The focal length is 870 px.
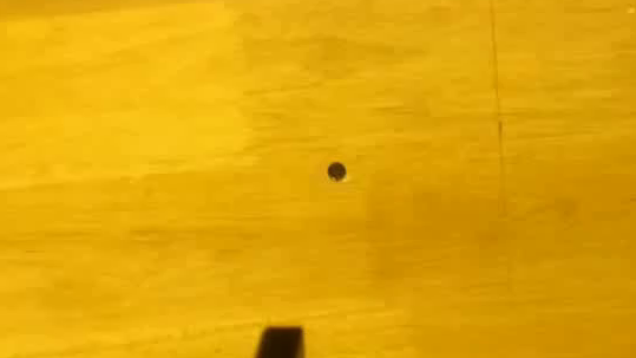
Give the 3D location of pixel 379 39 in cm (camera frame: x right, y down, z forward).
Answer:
(2.9, -6.5, 41.5)

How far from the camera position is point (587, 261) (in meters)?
0.42

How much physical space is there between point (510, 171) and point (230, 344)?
164 millimetres

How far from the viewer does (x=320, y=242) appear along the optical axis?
427mm

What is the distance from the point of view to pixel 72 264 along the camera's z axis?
17.29 inches

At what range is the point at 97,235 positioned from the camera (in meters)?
0.44

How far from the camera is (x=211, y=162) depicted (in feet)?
1.40

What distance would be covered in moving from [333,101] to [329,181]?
0.04 meters

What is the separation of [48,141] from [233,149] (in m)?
0.09

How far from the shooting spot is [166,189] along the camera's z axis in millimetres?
431

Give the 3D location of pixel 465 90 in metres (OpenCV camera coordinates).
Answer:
(0.071, -0.042, 0.414)

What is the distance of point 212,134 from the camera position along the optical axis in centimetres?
42.7

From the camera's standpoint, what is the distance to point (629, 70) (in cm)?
40.6

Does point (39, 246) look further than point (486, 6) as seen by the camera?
Yes

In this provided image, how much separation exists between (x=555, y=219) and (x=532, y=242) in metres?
0.02

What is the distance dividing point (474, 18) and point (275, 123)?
10.7 centimetres

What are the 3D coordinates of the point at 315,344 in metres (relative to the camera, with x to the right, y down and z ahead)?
(-0.001, 0.084, 0.433)

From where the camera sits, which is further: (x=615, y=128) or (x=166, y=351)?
(x=166, y=351)

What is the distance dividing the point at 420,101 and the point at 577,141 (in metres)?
0.08

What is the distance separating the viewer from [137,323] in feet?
1.44

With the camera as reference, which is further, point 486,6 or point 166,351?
point 166,351
